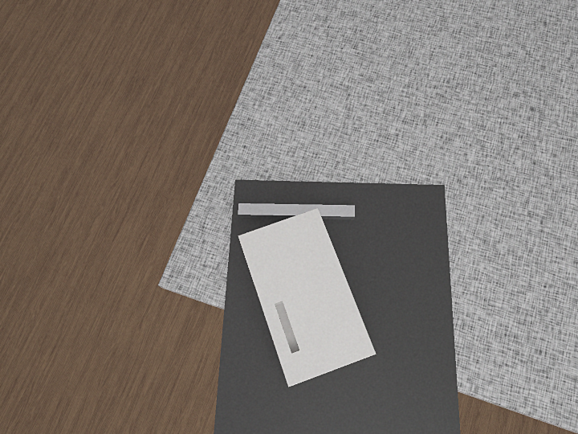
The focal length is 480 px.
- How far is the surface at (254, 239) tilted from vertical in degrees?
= 90
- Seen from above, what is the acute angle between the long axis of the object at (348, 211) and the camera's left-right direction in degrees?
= 2
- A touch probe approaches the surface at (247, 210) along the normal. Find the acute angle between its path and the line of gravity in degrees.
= 2
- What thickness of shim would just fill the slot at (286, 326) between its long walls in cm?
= 1.1
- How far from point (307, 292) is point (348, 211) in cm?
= 14.7
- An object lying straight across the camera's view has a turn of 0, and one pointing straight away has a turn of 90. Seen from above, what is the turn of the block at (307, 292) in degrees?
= 70
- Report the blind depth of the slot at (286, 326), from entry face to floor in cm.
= 1.5
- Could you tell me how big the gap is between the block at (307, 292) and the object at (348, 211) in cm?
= 0.6
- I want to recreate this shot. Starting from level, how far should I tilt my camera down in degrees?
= 71
